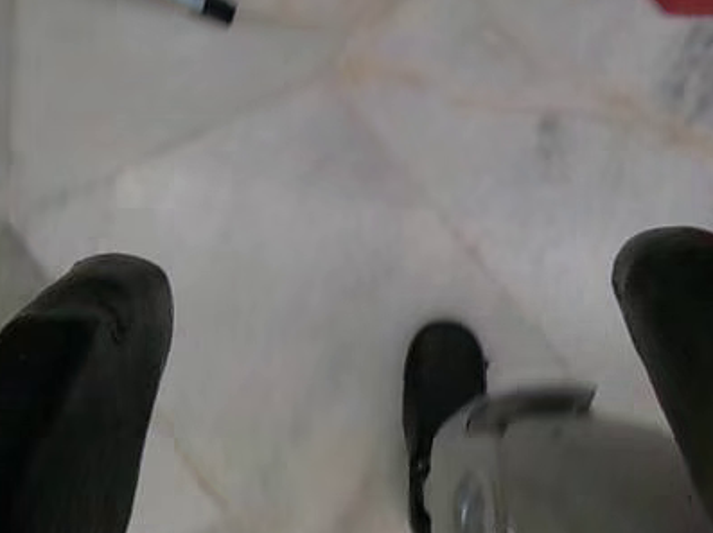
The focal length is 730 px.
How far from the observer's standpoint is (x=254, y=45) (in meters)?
0.651

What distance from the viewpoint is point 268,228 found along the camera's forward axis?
0.651 meters

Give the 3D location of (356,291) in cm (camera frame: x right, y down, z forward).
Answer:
(0.0, 2.1, 64.2)

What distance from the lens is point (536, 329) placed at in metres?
0.628

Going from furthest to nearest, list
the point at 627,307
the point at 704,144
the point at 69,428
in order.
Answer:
the point at 704,144 → the point at 627,307 → the point at 69,428

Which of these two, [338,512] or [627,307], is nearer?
[627,307]

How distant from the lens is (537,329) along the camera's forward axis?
628 millimetres

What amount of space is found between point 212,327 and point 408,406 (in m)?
0.189

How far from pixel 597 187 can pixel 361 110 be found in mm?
215

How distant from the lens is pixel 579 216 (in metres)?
0.626

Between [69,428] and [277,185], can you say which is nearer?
[69,428]

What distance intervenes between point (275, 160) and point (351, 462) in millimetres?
273

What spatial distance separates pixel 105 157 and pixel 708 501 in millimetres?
658

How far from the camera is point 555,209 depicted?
627 mm

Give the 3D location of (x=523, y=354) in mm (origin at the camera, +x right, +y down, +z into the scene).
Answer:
(143, 75, 629)

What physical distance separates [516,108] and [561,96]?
40 mm

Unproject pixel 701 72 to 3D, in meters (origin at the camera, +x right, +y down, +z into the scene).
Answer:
(0.295, -0.166, 0.616)

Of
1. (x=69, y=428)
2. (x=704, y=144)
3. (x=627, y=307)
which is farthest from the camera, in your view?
(x=704, y=144)

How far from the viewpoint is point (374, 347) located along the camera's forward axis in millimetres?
640

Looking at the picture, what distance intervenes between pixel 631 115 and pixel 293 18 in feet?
1.012

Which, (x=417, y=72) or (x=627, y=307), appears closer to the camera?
(x=627, y=307)

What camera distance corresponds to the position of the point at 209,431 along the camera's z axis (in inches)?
25.81

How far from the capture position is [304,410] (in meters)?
0.646
